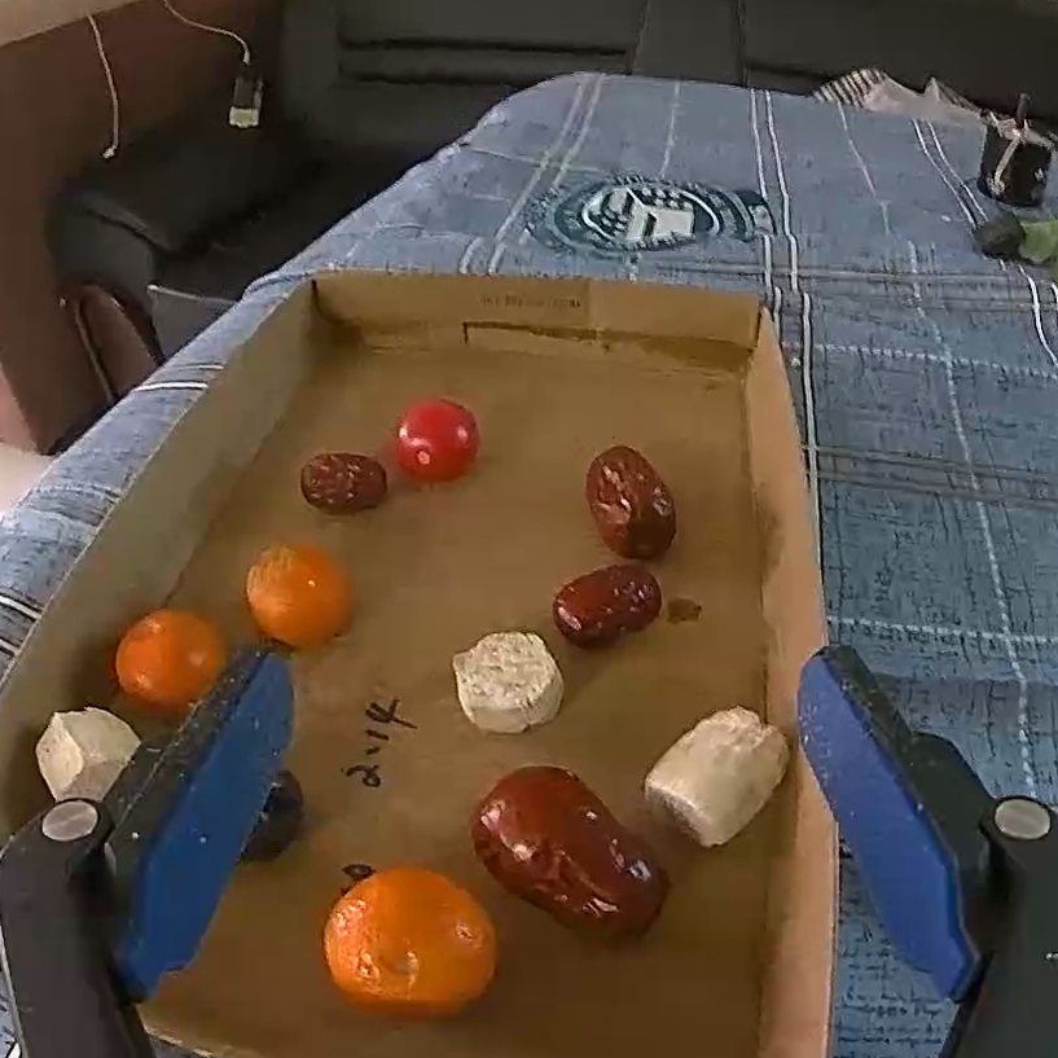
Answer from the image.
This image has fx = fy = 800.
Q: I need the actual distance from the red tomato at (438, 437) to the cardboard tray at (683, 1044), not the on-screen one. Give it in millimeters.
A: 201
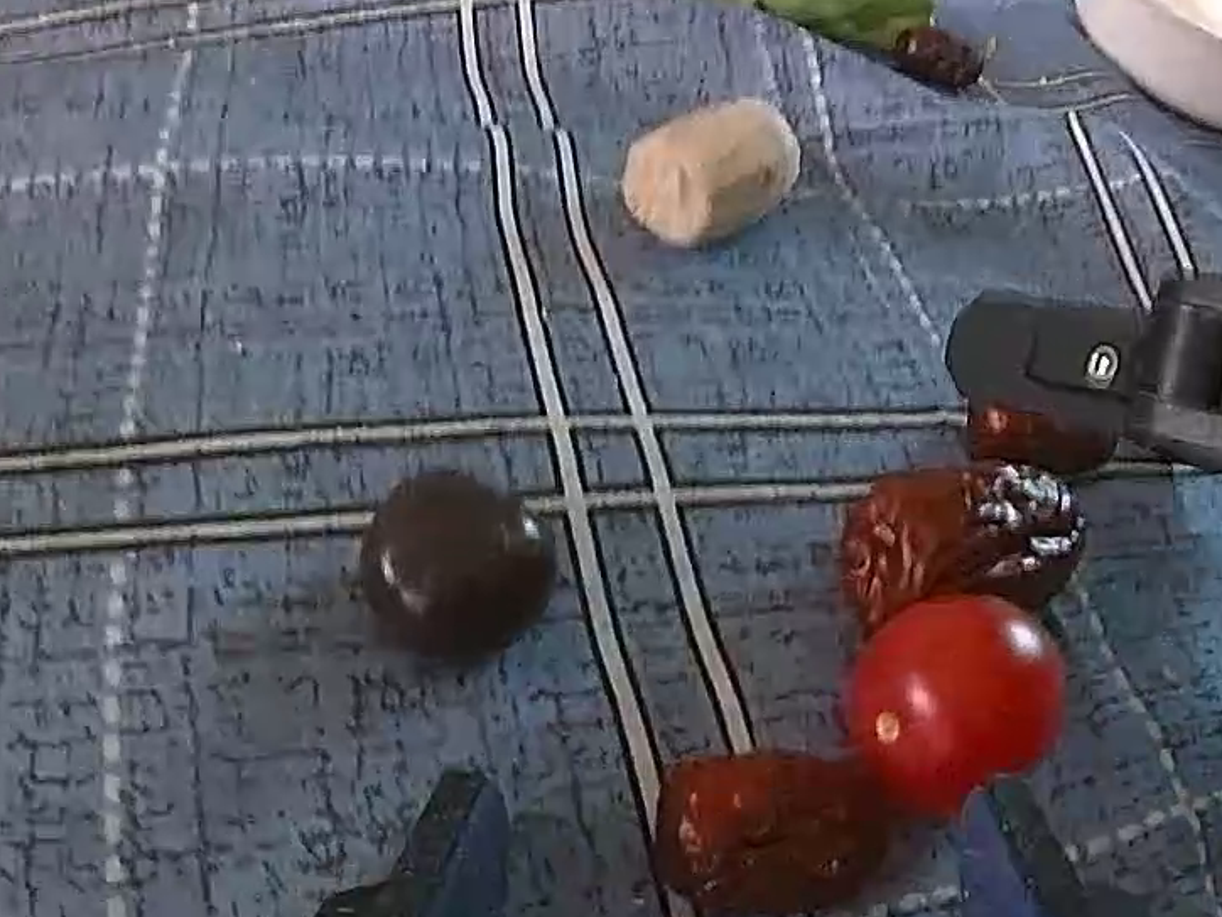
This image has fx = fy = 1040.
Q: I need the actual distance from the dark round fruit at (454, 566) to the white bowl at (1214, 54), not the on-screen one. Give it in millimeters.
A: 315
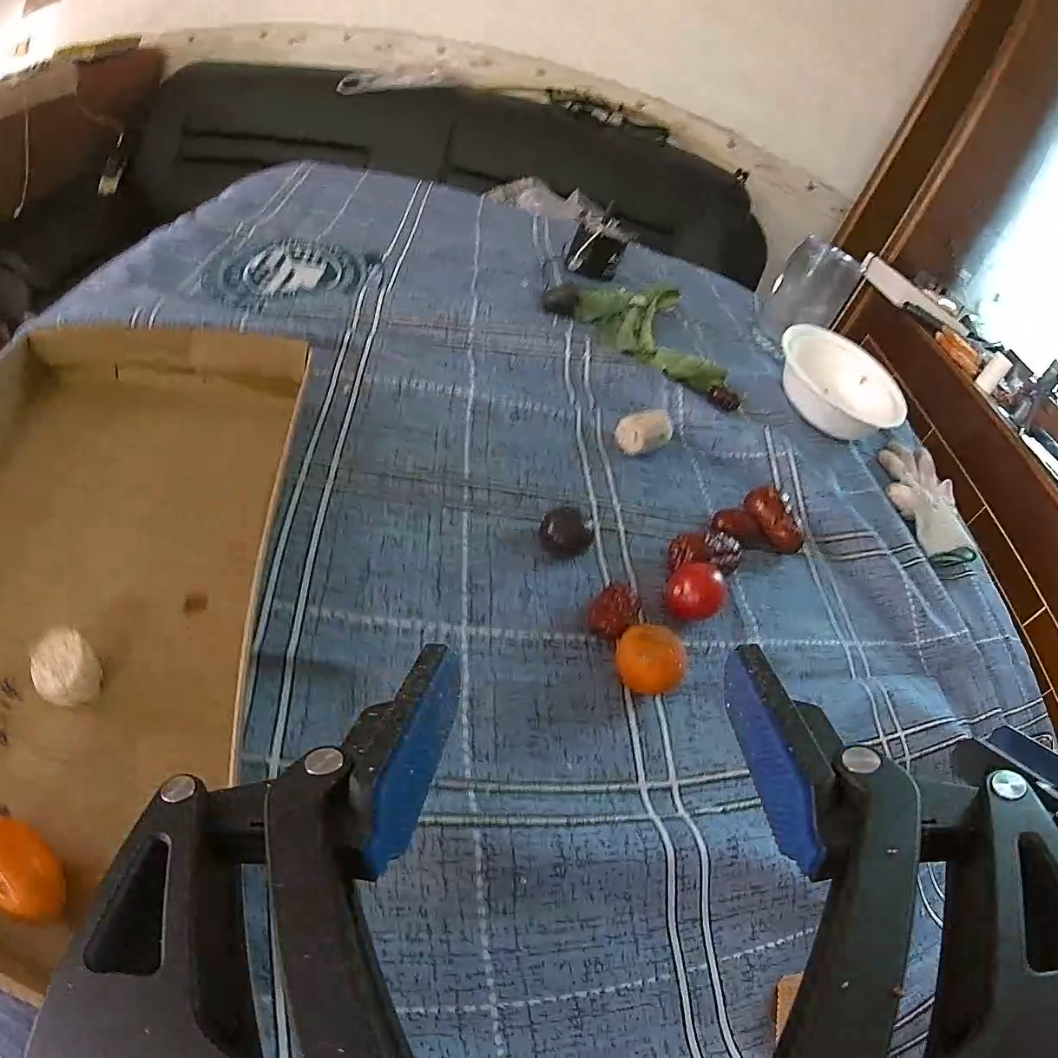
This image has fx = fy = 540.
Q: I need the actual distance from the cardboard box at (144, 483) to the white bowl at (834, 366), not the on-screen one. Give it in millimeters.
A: 602
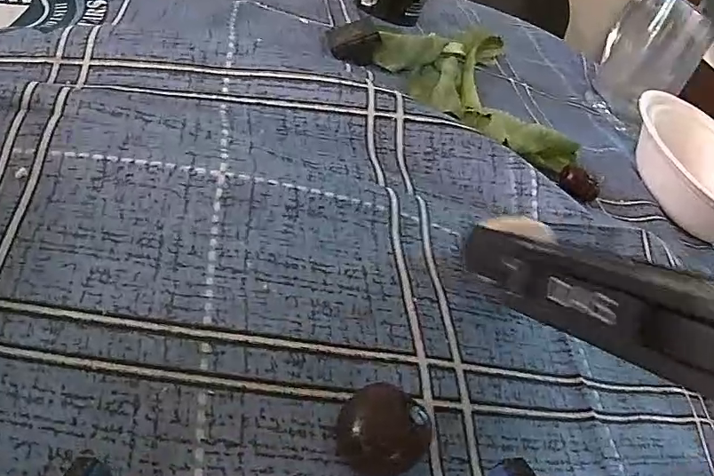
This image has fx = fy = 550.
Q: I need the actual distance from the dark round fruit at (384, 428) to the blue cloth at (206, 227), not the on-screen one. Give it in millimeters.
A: 93
